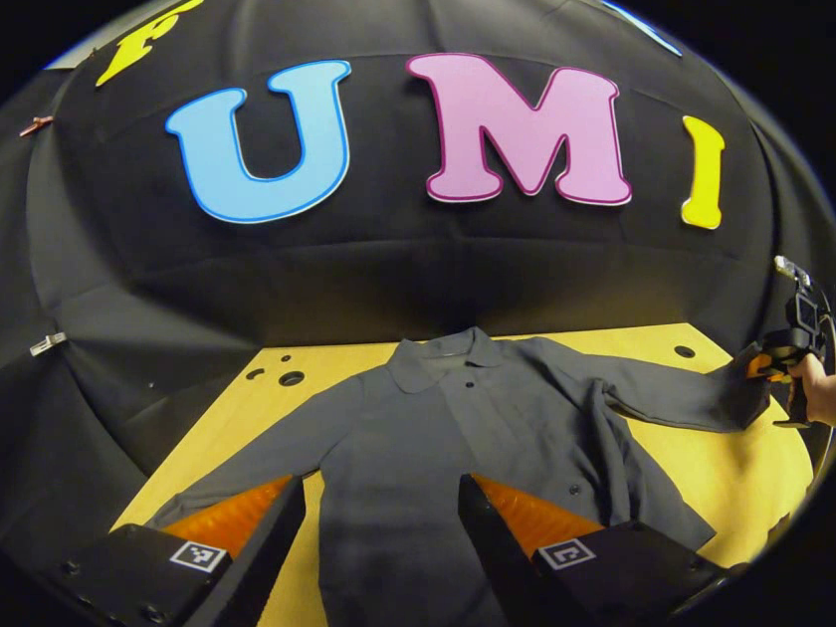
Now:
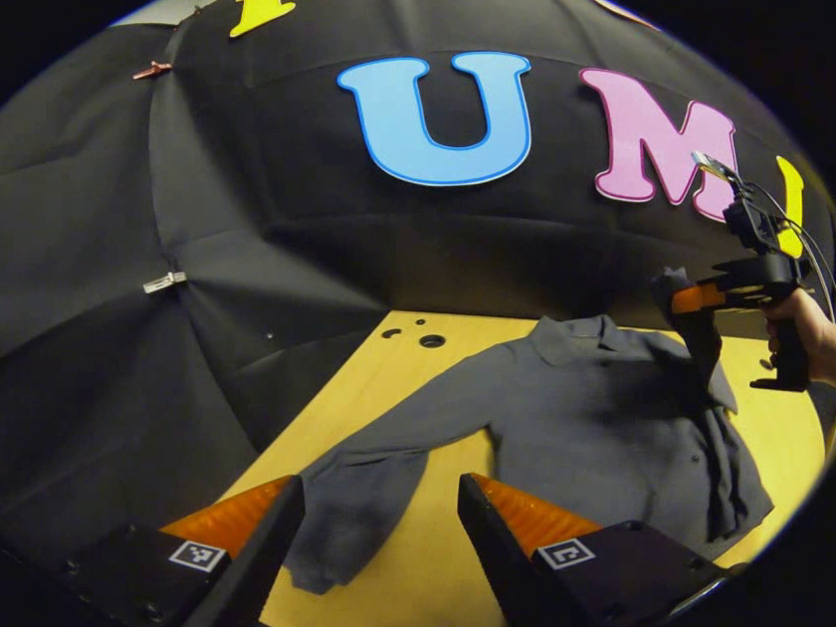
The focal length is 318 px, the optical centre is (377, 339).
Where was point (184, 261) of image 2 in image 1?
[62, 321]
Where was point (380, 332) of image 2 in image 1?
[245, 374]
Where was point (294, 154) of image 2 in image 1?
[139, 206]
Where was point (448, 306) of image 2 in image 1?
[314, 338]
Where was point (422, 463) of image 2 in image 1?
hidden
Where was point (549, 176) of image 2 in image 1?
[377, 190]
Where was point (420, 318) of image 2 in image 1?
[286, 355]
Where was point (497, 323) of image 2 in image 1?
[359, 352]
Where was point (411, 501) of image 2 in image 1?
hidden
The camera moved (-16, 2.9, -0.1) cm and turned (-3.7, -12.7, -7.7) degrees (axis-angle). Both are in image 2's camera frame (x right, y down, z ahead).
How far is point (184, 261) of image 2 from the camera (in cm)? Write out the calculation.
In image 1: (62, 321)
Lens distortion: too large to triangulate
Depth by eye ≈ 61.8 cm
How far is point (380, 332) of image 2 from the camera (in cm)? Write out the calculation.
In image 1: (245, 374)
Lens distortion: too large to triangulate
Depth by eye ≈ 72.1 cm
